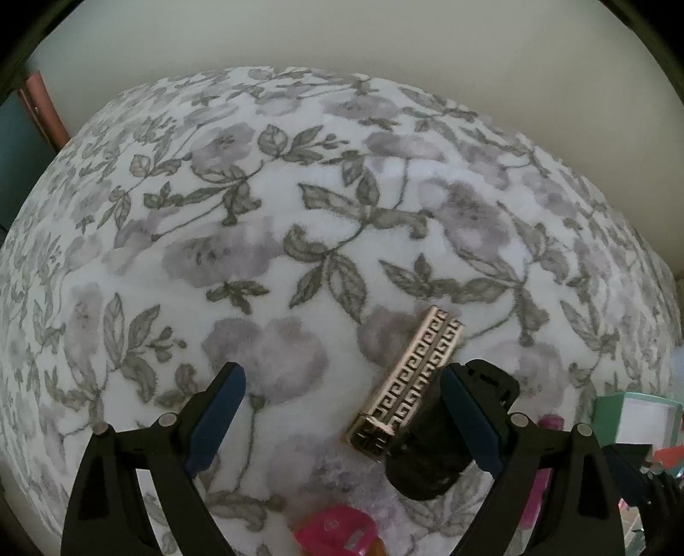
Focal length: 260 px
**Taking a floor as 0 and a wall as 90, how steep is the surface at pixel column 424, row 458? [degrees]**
~19°

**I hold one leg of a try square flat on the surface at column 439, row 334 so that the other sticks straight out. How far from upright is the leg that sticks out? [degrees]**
~0°

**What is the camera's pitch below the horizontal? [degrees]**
~66°

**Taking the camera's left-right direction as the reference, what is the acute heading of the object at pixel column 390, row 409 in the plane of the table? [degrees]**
~53°

